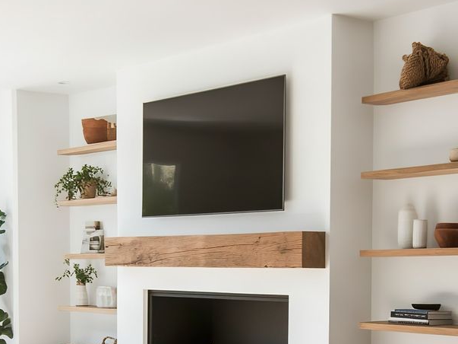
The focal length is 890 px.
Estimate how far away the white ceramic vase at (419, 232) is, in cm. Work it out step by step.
Opposite edges: (420, 219), (419, 248)
Physical size ≈ 15.8 cm
Apparent size = √((420 - 419)² + (248 - 219)²) = 29 px
Distance from the camera = focal length · physical size / apparent size = 890 · 15.8 / 29 = 484.9 cm
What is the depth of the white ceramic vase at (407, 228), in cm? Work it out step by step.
Opposite edges: (407, 203), (406, 248)
Physical size ≈ 24.3 cm
Apparent size = √((407 - 406)² + (248 - 203)²) = 45 px
Distance from the camera = focal length · physical size / apparent size = 890 · 24.3 / 45 = 480.6 cm
